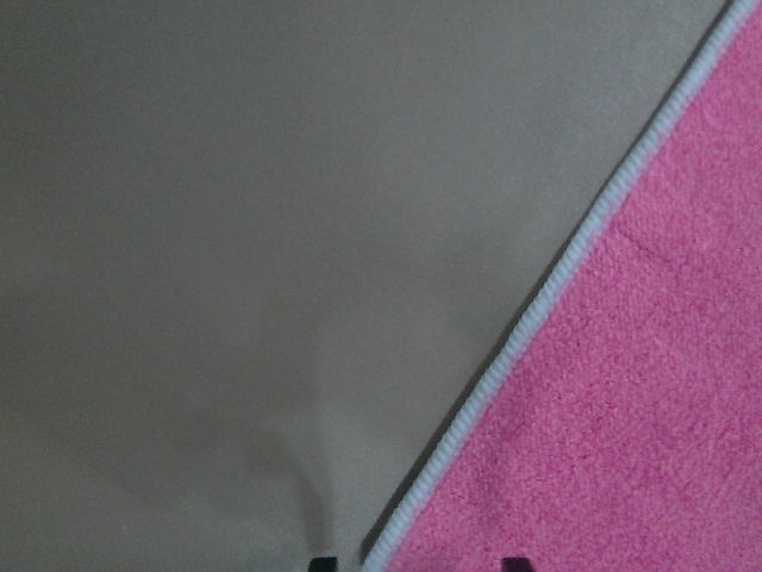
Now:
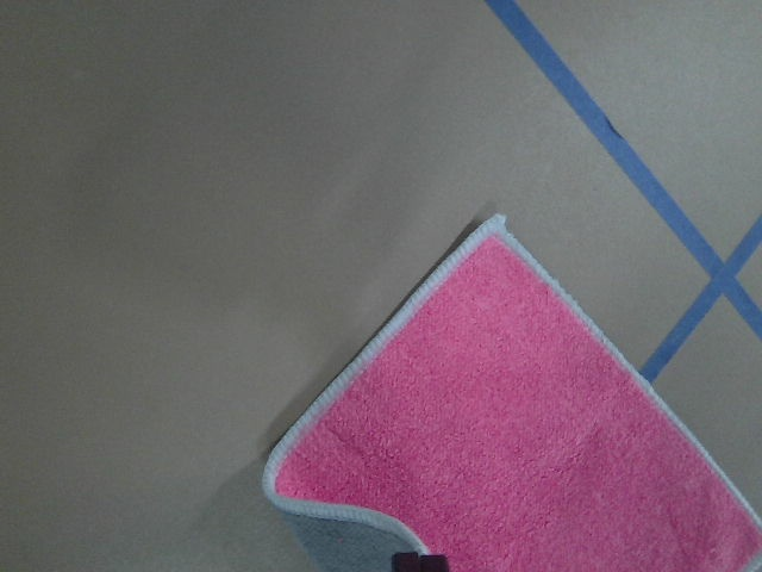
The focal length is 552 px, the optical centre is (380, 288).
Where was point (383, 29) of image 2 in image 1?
out of view
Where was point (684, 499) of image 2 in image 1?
out of view
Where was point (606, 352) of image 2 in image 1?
out of view
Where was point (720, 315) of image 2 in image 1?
out of view
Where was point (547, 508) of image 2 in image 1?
out of view
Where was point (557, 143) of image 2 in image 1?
out of view
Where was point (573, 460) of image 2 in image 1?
out of view
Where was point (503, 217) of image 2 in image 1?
out of view
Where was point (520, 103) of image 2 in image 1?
out of view
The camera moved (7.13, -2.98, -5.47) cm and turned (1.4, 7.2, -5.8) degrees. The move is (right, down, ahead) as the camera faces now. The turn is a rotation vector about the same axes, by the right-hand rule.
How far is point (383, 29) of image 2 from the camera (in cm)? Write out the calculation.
In image 1: out of view, so can't triangulate
Estimated depth: about 21.9 cm
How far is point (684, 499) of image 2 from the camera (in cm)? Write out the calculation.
In image 1: out of view, so can't triangulate
Estimated depth: about 28.2 cm
